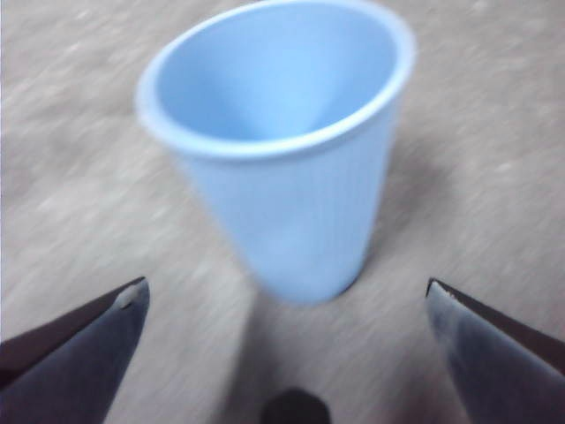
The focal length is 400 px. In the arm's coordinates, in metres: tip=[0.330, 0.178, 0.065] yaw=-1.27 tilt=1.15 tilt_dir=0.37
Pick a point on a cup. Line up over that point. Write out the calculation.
Cup: at (271, 101)
Going straight down, the gripper lands at: (289, 287)
Offset right in the picture ≈ -0.006 m
Offset up in the picture ≈ 0.082 m
Picture right, in the arm's axes = (cos(yaw), sin(yaw)) = (cos(-1.27), sin(-1.27)) = (0.296, -0.955)
Picture up, in the arm's axes = (-sin(yaw), cos(yaw)) = (0.955, 0.296)
Move = offset right * picture right + offset up * picture up = -0.006 * (0.296, -0.955) + 0.082 * (0.955, 0.296) = (0.077, 0.030) m
Goal = tip + move = (0.330, 0.178) + (0.077, 0.030) = (0.407, 0.208) m
Distance to move = sqrt(0.077^2 + 0.030^2) = 0.083 m
Already lined up (within 0.02 m)? 0.083 >= 0.02, so no
